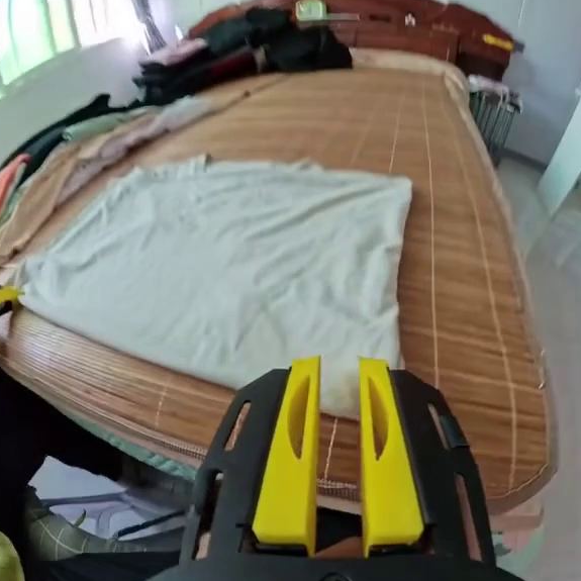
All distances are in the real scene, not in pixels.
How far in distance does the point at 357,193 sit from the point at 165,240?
0.867 feet

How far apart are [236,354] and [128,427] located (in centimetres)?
11.3

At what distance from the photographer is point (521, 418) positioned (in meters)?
0.150

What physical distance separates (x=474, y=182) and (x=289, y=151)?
339 millimetres

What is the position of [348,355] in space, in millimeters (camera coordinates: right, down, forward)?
(43, 47, 204)

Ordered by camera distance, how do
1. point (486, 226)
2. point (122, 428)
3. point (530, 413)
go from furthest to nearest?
point (486, 226) > point (122, 428) > point (530, 413)

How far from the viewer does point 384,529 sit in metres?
0.044

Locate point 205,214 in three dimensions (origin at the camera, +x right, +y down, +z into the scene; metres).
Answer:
(-0.122, -0.112, 0.406)

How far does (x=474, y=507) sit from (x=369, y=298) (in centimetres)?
20.3

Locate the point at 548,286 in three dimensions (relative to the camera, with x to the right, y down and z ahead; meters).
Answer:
(1.134, -0.107, 0.944)

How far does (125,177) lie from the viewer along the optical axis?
0.601 metres

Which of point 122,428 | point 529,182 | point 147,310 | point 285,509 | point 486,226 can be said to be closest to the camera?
point 285,509

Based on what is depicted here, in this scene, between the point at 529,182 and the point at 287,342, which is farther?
the point at 529,182

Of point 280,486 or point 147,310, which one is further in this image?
point 147,310

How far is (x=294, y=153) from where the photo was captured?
52.5 centimetres

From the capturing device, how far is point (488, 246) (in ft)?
1.009

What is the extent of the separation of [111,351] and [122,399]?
2.15 inches

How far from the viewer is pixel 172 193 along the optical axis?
476mm

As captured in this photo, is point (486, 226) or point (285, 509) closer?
point (285, 509)

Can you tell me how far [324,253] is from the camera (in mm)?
303

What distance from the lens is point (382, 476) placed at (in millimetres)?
58

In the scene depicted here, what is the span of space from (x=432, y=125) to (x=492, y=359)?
2.182ft

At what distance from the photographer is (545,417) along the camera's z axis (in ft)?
0.477
